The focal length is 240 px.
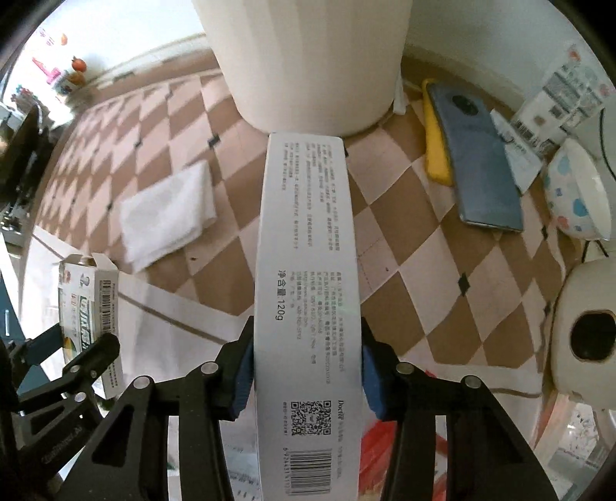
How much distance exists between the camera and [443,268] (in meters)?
0.17

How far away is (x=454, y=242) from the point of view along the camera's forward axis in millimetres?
168

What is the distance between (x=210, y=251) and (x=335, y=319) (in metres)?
0.12

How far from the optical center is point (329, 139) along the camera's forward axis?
132mm

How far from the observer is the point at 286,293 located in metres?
0.10

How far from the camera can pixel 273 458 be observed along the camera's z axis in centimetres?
7.7

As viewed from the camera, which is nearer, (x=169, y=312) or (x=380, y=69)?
(x=380, y=69)

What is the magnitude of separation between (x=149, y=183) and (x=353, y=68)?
0.22 m

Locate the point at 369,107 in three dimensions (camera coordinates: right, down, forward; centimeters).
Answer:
(4.7, -12.0, 15.4)

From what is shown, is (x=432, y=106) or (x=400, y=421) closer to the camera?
(x=400, y=421)

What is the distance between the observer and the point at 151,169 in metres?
0.20

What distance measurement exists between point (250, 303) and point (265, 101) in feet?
0.51

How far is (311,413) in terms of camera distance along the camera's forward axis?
3.39 inches

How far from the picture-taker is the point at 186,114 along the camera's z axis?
21.8 centimetres

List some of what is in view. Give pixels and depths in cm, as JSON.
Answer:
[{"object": "cream bin", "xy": [308, 58], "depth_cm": 10.0}, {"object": "long white toothpaste box", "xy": [308, 285], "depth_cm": 10.4}]

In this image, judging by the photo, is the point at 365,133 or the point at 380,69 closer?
the point at 380,69

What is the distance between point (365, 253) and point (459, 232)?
0.09m

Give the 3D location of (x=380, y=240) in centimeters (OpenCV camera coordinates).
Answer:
(5.3, -1.5, 17.2)
